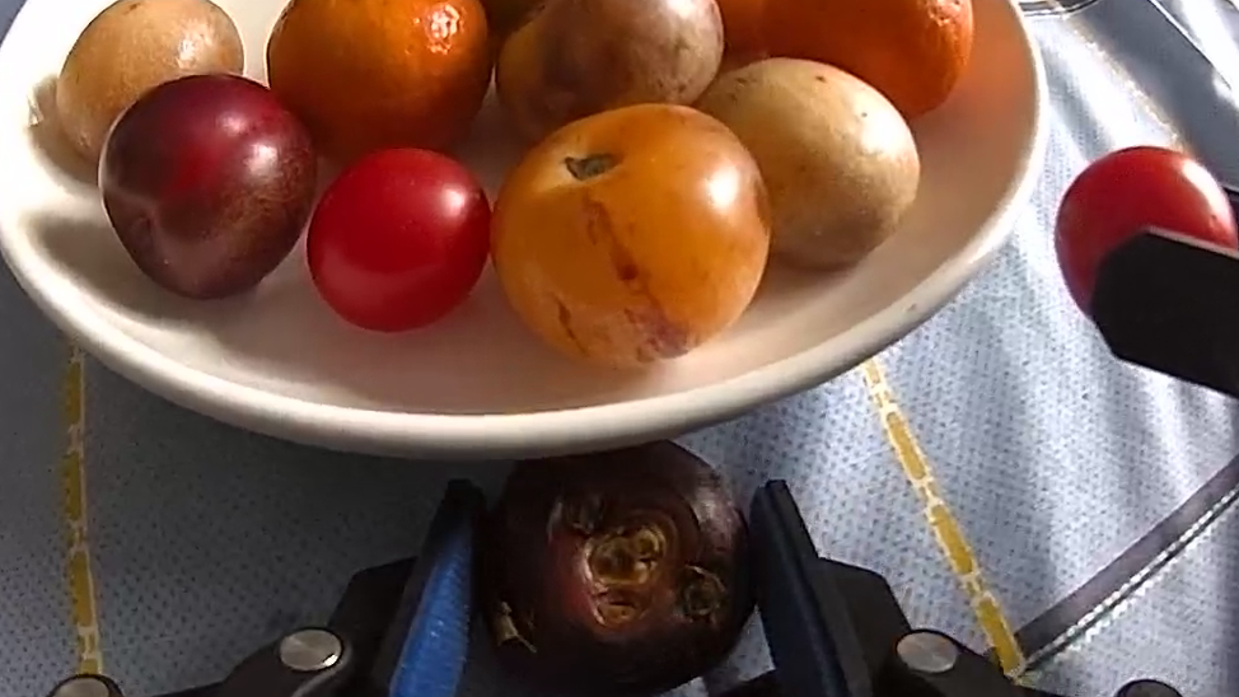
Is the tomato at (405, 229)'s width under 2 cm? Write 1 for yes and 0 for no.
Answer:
0
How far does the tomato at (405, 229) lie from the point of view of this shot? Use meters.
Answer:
0.118 m.
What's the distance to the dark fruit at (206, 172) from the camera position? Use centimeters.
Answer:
11.3 cm.
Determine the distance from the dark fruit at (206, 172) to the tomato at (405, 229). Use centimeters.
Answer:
3.5 cm.
